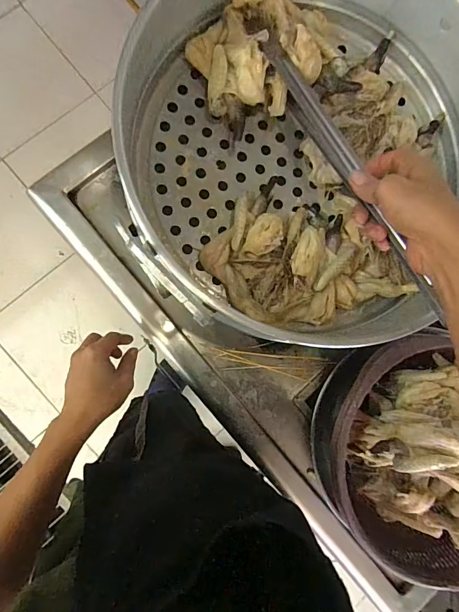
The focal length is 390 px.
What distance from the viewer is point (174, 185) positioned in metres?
0.467

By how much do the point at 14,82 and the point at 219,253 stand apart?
5.392 ft

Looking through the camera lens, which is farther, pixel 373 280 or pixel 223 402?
pixel 223 402

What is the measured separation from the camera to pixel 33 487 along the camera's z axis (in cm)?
39.0

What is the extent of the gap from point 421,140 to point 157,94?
33.0 cm

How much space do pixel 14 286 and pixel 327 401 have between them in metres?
1.242

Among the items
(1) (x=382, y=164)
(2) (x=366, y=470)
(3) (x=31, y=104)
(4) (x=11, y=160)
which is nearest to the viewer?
(1) (x=382, y=164)

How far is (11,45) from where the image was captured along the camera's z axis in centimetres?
151.1

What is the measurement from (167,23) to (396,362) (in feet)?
1.551

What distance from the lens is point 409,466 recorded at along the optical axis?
490 mm

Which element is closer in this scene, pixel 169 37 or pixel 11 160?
pixel 169 37

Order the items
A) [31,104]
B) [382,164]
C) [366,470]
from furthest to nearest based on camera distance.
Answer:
[31,104]
[366,470]
[382,164]

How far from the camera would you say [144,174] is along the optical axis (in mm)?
456

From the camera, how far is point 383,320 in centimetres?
47.9

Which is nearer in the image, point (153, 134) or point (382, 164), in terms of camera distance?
point (382, 164)

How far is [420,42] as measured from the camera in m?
0.477

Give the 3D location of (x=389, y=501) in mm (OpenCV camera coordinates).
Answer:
(230, 280, 564)

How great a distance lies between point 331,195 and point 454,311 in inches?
9.19

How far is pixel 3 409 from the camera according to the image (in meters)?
1.293

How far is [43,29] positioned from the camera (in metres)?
1.531

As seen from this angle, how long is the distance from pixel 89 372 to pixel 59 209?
0.283 meters

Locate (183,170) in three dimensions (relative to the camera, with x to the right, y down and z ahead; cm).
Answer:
(-5.5, -16.3, 47.1)

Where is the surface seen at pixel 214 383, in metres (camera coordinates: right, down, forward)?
(-0.023, 0.120, 0.602)
